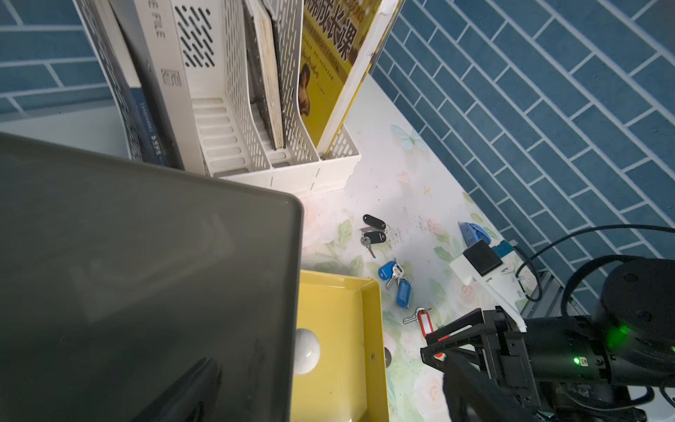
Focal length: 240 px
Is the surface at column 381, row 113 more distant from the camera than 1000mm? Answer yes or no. no
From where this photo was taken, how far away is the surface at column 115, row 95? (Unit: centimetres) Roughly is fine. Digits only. 29
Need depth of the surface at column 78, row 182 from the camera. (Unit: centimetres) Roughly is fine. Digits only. 14
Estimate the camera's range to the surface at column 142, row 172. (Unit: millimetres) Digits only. 155
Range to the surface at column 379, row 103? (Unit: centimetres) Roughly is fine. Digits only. 66
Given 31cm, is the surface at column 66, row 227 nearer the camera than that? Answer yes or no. yes
